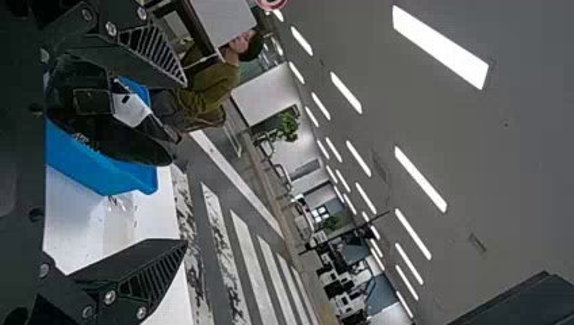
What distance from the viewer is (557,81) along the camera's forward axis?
1.807 metres

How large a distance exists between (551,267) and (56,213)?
3670 millimetres

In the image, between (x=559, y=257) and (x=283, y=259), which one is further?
(x=283, y=259)

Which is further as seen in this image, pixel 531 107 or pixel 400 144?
pixel 400 144

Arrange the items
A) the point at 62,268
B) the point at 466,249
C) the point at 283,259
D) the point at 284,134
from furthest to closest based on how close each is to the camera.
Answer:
the point at 284,134 > the point at 283,259 > the point at 466,249 > the point at 62,268

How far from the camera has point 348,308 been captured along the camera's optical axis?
8568 millimetres

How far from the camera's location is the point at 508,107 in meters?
2.258

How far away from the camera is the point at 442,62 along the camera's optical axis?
2.769m

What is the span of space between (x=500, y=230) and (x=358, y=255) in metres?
6.560

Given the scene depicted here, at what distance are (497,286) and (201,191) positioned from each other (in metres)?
4.019

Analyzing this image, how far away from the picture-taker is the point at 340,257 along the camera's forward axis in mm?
9040

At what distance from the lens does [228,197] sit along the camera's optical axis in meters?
4.151

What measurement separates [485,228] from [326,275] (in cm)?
606.5

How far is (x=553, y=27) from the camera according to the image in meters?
1.684

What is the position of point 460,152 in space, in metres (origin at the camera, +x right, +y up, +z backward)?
(1.829, 0.096, -3.159)

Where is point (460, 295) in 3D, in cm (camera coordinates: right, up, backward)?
(311.6, -248.2, -536.4)

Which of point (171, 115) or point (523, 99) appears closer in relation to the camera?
point (171, 115)

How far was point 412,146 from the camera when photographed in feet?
14.029

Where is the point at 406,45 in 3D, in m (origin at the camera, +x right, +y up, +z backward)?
(1.252, 1.261, -3.180)

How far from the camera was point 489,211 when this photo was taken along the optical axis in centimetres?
322.1

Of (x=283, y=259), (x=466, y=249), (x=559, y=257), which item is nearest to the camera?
(x=559, y=257)

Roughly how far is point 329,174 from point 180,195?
5.794m

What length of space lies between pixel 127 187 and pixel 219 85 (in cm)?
160.4
